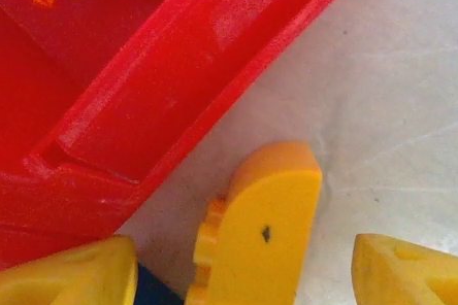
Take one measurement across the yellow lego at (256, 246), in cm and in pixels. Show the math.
Actual size ≈ 2.3 cm
Edge pixels: (198, 234), (302, 257)
Size in the image = √((302 - 198)² + (257 - 234)²) = 107 px
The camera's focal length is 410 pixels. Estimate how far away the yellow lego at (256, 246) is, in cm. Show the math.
Depth = focal length · actual size / size in the image = 410 · 2.3 / 107 = 8.8 cm
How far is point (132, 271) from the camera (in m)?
0.090
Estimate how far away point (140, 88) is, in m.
0.063
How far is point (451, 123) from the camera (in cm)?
11.1
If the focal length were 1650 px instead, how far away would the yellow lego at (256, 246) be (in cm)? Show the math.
Depth = focal length · actual size / size in the image = 1650 · 2.3 / 107 = 35.5 cm
